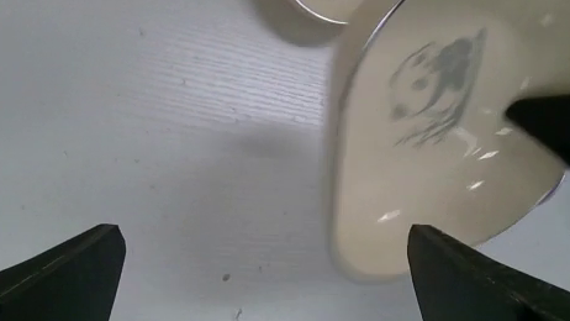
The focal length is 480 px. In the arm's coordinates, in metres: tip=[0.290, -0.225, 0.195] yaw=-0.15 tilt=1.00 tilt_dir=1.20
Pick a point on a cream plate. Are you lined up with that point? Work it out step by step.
Cream plate: pixel (478, 32)
Spot straight below the gripper: (187, 226)
Gap right in the picture ≈ 0.106 m
Gap up in the picture ≈ 0.086 m
Picture right, in the arm's axes = (cos(yaw), sin(yaw)) = (cos(-0.15), sin(-0.15)) = (0.989, -0.149)
Picture up, in the arm's axes = (-sin(yaw), cos(yaw)) = (0.149, 0.989)
Move = gap right * picture right + gap up * picture up = 0.106 * (0.989, -0.149) + 0.086 * (0.149, 0.989) = (0.118, 0.069) m
New position = tip + move = (0.290, -0.225) + (0.118, 0.069) = (0.408, -0.156) m
Distance to move = sqrt(0.118^2 + 0.069^2) = 0.137 m
Lined up (within 0.02 m)? 0.137 >= 0.02, so no
